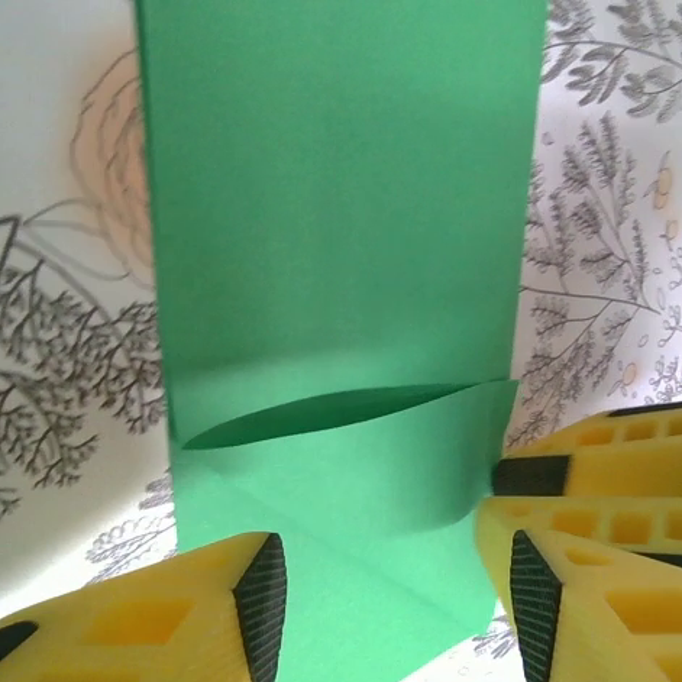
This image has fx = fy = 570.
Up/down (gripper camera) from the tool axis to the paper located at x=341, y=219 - Up
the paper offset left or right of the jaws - Left: 1.1cm
